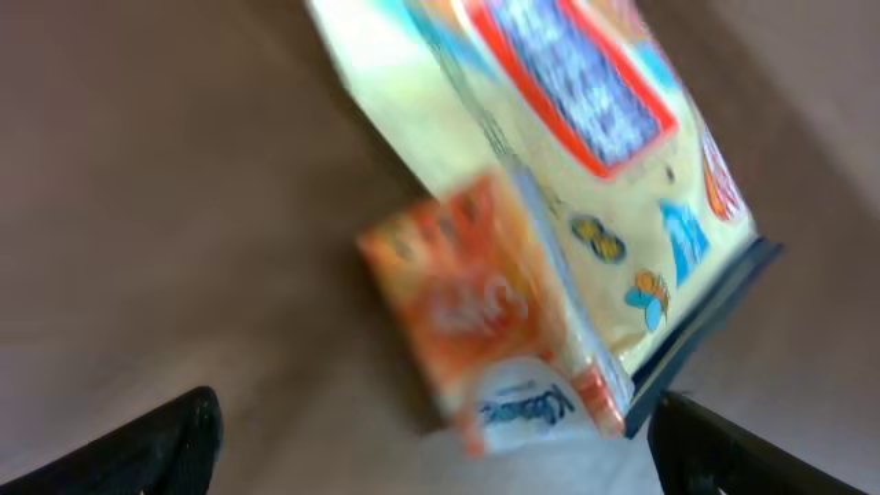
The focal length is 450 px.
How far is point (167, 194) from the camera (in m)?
0.14
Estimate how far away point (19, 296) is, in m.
0.12
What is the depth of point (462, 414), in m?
0.12
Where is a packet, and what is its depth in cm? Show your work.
Position in the image: (527, 377)
Edges: (440, 199), (557, 439)
Size in pixels = √((557 - 440)² + (439 - 199)²) = 267 px
Actual size ≈ 7.2 cm
Depth = focal length · actual size / size in pixels = 450 · 7.2 / 267 = 12.1 cm
